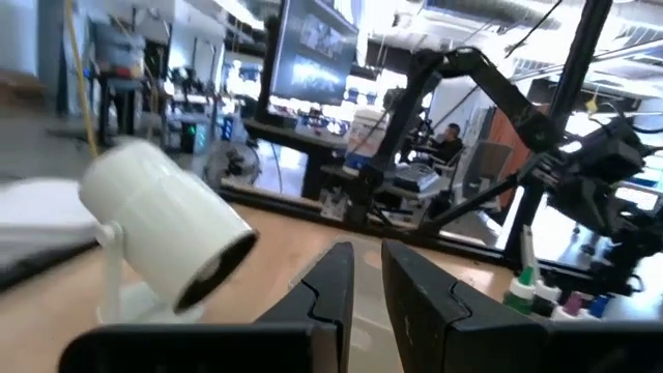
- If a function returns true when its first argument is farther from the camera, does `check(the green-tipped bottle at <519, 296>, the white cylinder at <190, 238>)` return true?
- Yes.
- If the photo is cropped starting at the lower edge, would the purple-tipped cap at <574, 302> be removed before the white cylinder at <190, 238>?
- Yes.
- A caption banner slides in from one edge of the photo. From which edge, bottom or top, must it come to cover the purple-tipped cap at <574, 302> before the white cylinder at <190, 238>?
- Bottom.
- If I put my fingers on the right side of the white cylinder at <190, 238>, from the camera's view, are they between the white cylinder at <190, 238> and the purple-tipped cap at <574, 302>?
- Yes.
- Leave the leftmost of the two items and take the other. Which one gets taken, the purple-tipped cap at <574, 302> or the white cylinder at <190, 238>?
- The purple-tipped cap.
